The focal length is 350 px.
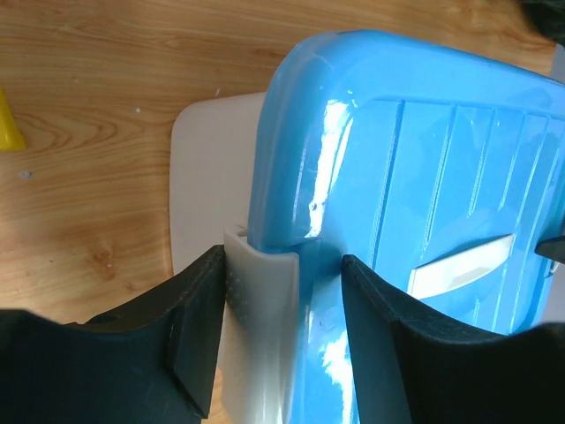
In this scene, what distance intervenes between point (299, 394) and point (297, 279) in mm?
60

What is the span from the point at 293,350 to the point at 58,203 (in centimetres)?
19.7

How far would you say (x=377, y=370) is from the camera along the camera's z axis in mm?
82

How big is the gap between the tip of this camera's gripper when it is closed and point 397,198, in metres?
0.058

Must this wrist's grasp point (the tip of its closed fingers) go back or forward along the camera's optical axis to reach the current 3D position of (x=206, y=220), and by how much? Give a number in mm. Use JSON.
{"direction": "forward", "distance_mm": 69}

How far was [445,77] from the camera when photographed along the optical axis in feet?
0.475

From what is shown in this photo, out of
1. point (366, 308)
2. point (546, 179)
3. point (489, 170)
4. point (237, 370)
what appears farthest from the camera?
point (546, 179)

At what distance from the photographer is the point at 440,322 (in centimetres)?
7.5

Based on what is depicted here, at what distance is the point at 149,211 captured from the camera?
270mm

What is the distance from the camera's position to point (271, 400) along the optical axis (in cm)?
13.7

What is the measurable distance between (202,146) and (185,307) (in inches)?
5.86

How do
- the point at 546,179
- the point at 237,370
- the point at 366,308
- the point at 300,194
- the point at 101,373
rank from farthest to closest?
1. the point at 546,179
2. the point at 237,370
3. the point at 300,194
4. the point at 366,308
5. the point at 101,373

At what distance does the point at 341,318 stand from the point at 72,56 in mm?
226

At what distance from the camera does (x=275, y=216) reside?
11.9 cm

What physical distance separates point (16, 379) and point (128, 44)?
25.1 cm

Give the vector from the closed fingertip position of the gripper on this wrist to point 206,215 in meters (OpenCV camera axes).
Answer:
(-0.051, -0.019, 0.067)

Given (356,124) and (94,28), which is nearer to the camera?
(356,124)

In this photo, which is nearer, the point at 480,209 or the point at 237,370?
the point at 237,370

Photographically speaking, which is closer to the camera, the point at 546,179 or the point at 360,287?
the point at 360,287

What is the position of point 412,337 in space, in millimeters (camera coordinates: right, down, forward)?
(23, 22, 62)

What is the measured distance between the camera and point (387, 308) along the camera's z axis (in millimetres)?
85

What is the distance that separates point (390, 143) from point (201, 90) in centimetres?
18.1

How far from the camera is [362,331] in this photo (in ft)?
0.322

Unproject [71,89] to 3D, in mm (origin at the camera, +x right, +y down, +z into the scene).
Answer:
(-140, -81, 220)

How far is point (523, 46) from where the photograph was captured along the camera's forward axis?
549mm

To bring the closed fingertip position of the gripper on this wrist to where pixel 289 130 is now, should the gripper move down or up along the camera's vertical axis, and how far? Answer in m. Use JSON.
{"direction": "up", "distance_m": 0.046}

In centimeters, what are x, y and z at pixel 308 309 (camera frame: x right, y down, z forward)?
(0.8, 3.8, 13.7)
